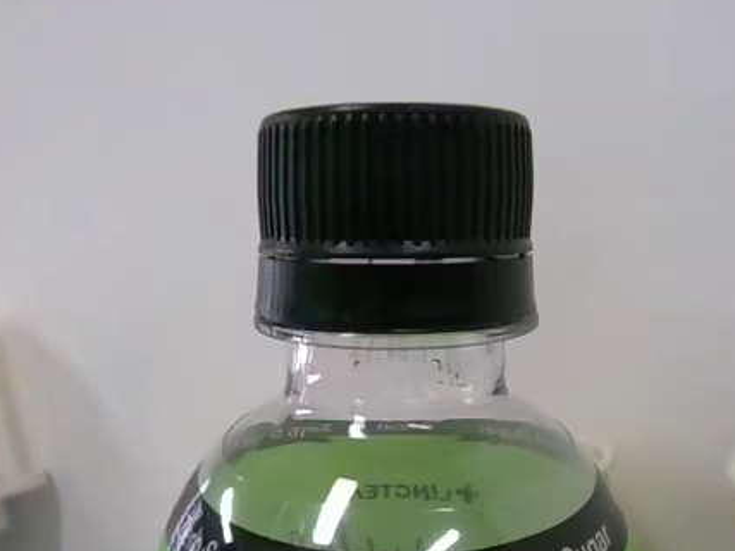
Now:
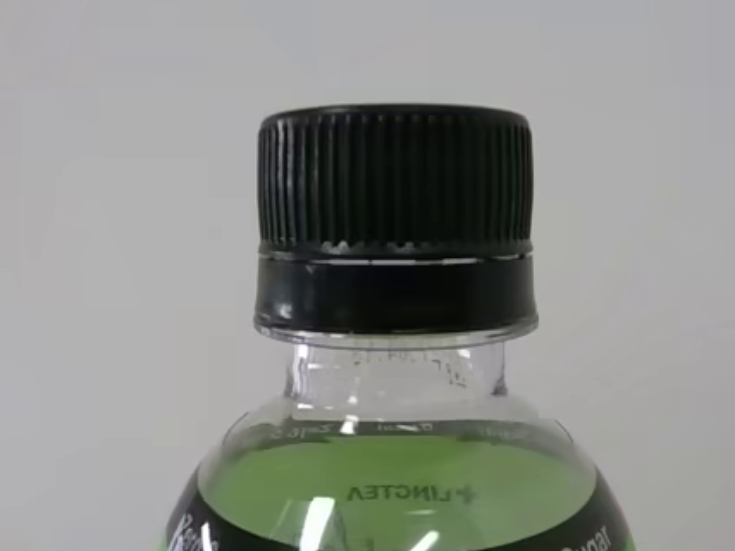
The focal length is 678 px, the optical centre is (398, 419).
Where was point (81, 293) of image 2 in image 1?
[182, 94]
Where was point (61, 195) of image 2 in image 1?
[181, 22]
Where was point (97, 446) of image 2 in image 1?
[171, 208]
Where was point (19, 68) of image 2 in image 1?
out of view
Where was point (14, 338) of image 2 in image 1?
[120, 125]
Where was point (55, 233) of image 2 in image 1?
[171, 49]
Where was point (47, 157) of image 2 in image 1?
out of view
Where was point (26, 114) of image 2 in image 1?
out of view
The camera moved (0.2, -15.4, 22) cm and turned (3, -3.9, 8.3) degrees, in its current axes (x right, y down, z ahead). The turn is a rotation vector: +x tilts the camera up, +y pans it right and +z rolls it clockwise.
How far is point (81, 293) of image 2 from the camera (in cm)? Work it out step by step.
Match in image 1: (182, 94)
Lens distortion: small
With the camera's turn undone = (182, 94) rotated by (-3, 3.9, -8.3) degrees = (196, 172)
Shift in y = 172 − 293 = -121 px
Pixels from centre = 172 − 419 = -247 px
Depth = (focal length × move down − pixels from centre × move ahead) / shift = (678 × (-15.4) − (-247) × 22) / (-121) = (-10441.2 − (-5434)) / (-121) = -5007.2 / (-121) = 41.4 cm
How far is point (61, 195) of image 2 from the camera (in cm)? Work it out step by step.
Match in image 1: (181, 22)
Lens distortion: small
With the camera's turn undone = (181, 22) rotated by (-3, 3.9, -8.3) degrees = (186, 106)
Shift in x = 186 − 61 = 125 px
Pixels from centre = 186 − 398 = -212 px
Depth = (focal length × move right − pixels from centre × move ahead) / shift = (678 × 0.2 − (-212) × 22) / 125 = (135.6 − (-4664)) / 125 = 4799.6 / 125 = 38.4 cm
